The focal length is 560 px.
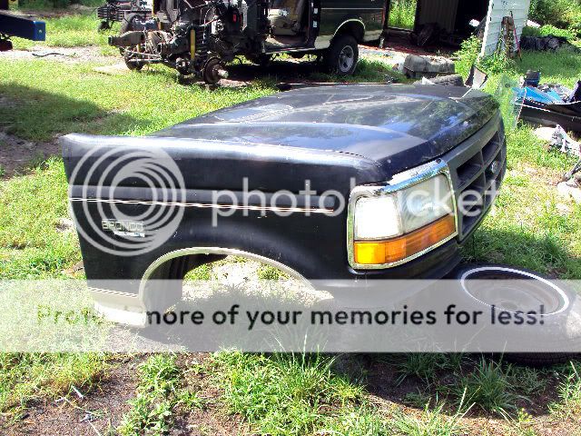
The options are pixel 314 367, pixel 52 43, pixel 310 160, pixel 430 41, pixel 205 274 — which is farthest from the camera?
pixel 430 41

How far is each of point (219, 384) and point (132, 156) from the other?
3.54 ft

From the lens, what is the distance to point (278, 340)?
269cm

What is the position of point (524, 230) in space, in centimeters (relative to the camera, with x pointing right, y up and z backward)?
(180, -9, -430)

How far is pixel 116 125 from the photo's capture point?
6.62 metres

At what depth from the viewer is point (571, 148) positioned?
20.1ft

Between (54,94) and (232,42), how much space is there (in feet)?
9.58

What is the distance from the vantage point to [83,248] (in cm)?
251

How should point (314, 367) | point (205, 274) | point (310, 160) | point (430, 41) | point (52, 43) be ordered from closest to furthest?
point (310, 160)
point (314, 367)
point (205, 274)
point (52, 43)
point (430, 41)

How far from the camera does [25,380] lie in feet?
8.39

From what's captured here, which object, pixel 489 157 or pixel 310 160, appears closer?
pixel 310 160

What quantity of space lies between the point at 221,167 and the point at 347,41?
30.4 ft

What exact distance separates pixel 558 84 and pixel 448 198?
7.09 m

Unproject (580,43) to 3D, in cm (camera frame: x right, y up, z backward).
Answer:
(979, 590, -1881)

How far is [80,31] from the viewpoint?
13.9 metres

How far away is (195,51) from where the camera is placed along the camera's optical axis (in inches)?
348

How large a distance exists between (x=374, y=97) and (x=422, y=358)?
4.74 feet

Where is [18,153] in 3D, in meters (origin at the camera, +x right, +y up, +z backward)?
(-2.84, 0.67, -5.83)

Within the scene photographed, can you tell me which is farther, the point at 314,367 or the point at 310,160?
the point at 314,367

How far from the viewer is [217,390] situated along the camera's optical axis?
8.18ft

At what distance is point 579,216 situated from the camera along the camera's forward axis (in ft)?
15.2

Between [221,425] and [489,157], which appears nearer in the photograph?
[221,425]

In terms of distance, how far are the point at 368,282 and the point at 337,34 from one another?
935cm
